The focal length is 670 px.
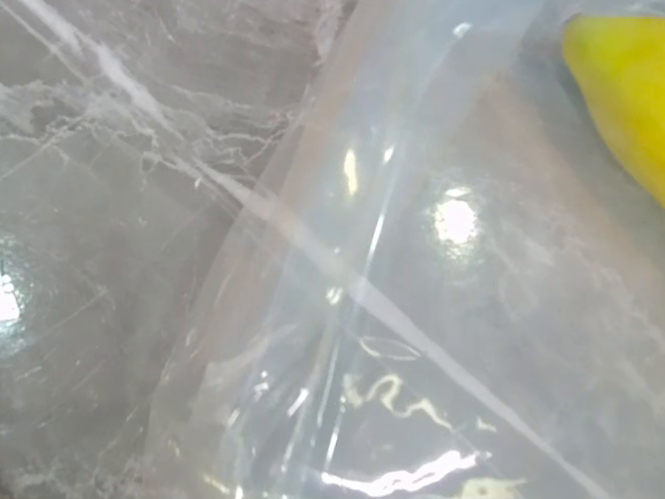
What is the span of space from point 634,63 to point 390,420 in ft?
0.27

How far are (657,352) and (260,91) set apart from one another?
98 mm

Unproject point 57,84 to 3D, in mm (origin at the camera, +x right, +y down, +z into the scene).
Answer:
(-62, -35, 141)

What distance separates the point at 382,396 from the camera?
147 millimetres

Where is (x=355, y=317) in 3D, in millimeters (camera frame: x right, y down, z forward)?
(4, 13, 147)

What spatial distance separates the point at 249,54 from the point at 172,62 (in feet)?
0.06

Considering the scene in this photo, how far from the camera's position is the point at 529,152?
5.96 inches

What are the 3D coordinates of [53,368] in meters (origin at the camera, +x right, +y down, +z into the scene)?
(-0.062, 0.024, 0.140)

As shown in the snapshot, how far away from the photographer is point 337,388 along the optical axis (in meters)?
0.15

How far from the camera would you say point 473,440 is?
149 mm

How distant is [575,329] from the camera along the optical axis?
0.498ft

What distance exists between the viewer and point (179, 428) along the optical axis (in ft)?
0.47

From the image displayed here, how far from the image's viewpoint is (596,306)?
0.15 m

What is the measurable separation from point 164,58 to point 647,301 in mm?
115

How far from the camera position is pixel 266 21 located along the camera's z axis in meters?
0.15

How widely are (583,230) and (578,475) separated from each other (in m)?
0.05

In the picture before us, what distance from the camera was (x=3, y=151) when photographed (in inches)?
5.50

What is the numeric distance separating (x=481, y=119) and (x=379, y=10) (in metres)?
0.03
